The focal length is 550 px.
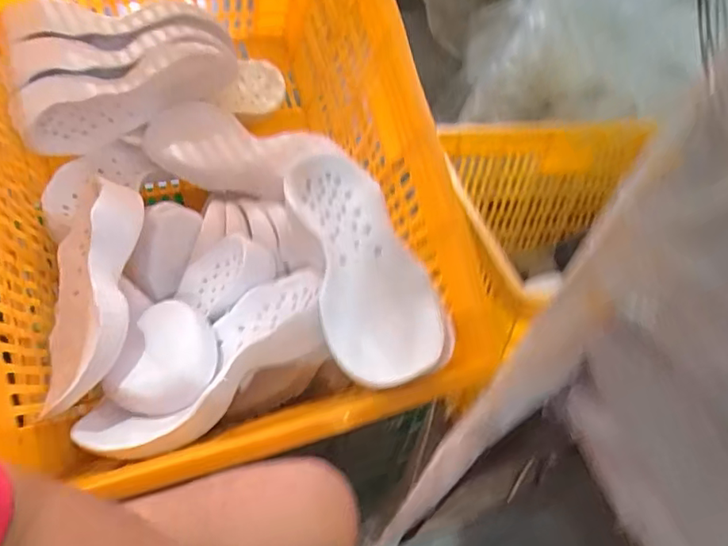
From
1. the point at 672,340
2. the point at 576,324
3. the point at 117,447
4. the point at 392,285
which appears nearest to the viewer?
the point at 672,340

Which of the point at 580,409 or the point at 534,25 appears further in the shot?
the point at 534,25

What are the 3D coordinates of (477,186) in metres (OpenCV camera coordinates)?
(0.257, -0.194, 1.249)

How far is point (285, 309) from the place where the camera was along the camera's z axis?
66.6cm

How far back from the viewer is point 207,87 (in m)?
0.886

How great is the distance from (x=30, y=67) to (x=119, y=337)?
1.414 ft

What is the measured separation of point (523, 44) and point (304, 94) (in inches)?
33.19

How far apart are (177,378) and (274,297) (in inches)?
5.83

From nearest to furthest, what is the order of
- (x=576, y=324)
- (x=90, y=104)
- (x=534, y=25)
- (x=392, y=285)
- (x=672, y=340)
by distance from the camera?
(x=672, y=340), (x=576, y=324), (x=392, y=285), (x=90, y=104), (x=534, y=25)

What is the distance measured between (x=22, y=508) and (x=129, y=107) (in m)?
0.669

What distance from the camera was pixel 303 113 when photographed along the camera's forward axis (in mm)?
954

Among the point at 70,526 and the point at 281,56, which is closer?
the point at 70,526

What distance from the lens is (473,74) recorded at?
6.143 ft

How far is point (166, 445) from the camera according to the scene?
0.519 metres

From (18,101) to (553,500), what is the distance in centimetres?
77.5

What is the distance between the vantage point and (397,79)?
0.646 metres

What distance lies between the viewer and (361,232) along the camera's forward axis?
2.143 ft

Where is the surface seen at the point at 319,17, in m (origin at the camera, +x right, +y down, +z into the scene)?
(-0.069, -0.400, 0.869)

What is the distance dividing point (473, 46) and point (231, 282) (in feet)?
4.886

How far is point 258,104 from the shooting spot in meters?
0.965

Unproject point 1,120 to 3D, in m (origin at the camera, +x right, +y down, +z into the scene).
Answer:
(-0.447, -0.188, 0.684)

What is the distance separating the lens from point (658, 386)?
0.432ft

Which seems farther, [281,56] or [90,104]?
[281,56]
